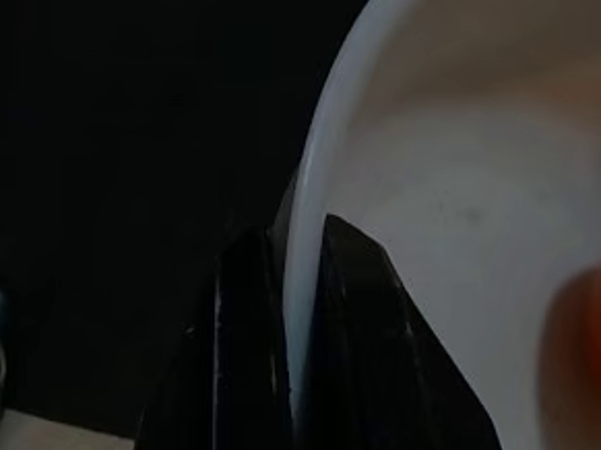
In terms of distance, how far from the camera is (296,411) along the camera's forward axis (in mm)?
79

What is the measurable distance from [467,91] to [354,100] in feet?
0.173

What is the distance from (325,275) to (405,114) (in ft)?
0.207

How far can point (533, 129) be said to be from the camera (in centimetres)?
15.1

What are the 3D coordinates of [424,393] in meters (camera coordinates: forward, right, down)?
(0.075, 0.010, 0.014)

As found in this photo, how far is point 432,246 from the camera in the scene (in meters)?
0.142

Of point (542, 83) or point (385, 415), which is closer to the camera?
point (385, 415)

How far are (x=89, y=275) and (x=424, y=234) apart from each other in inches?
21.53

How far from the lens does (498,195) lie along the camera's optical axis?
0.491ft

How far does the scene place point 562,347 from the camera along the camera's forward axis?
0.153 m

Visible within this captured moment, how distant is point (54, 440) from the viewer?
646 millimetres

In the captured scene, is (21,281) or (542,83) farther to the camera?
(21,281)

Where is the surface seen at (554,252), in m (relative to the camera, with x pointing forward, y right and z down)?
(0.157, 0.045, 0.005)

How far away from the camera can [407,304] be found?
3.29 inches

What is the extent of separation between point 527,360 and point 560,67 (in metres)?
0.051

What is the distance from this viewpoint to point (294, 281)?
0.085m

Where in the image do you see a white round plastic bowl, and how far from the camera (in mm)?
(484, 164), 147 mm

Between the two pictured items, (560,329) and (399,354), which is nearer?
(399,354)
